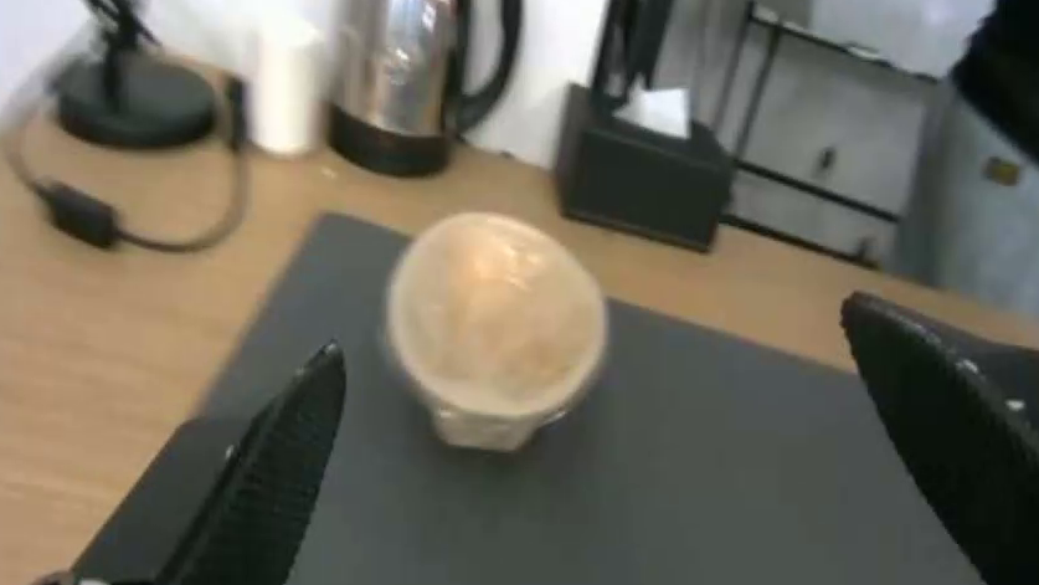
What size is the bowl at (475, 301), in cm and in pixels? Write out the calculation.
Real size ≈ 15.8 cm
Endpoints: (425, 232), (560, 417)
Size in the image = √((560 − 425)² + (417 − 232)²) = 229 px
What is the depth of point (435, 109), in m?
0.675
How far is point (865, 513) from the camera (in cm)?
48.7
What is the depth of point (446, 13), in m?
0.642
